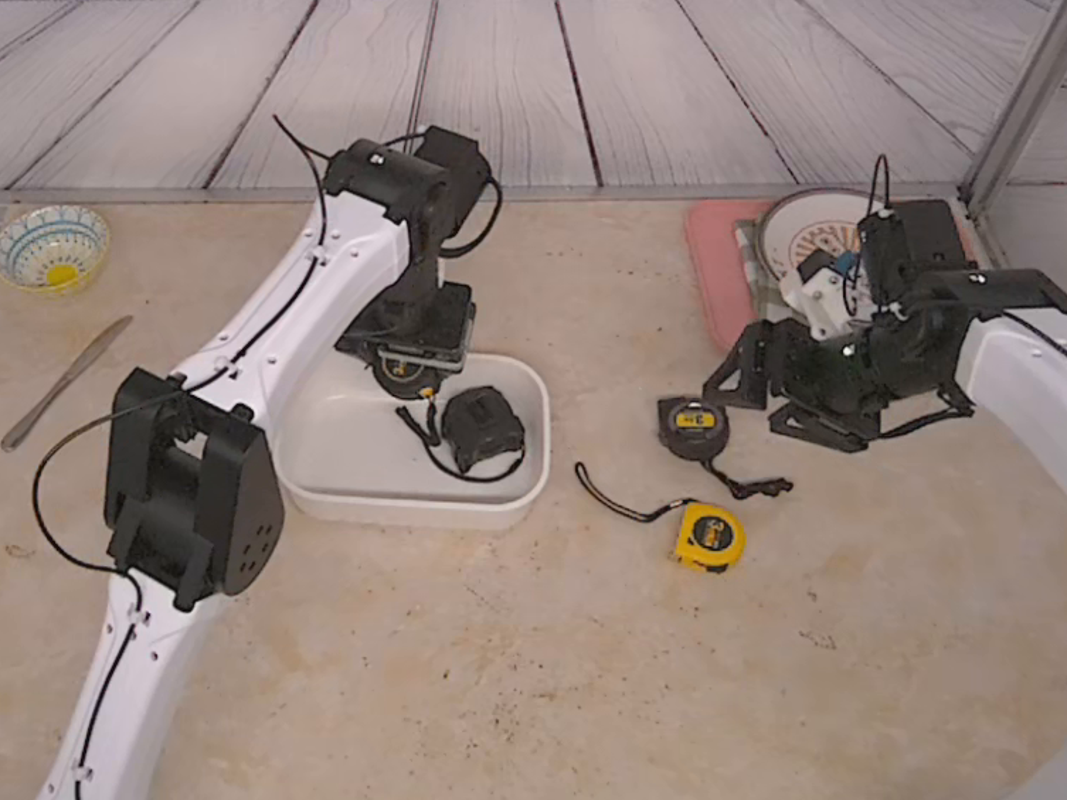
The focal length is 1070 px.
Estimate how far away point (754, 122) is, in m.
1.208
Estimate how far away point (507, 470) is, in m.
0.997
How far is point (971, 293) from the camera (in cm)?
64.5
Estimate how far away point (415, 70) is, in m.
1.151
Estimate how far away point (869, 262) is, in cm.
75.4
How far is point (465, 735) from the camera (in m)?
0.850
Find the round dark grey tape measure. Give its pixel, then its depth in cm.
(695, 429), 99.3 cm
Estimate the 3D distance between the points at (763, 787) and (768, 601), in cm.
15.4
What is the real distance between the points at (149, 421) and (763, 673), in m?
0.580
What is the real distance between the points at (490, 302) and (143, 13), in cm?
47.3
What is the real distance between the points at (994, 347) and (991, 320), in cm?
1.6
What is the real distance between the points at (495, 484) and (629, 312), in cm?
25.3
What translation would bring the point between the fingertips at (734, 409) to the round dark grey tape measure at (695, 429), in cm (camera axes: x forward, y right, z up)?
11.0, -0.4, -3.3
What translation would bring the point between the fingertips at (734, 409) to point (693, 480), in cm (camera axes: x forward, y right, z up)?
11.0, -0.6, -8.0
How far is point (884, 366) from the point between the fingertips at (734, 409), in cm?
16.7
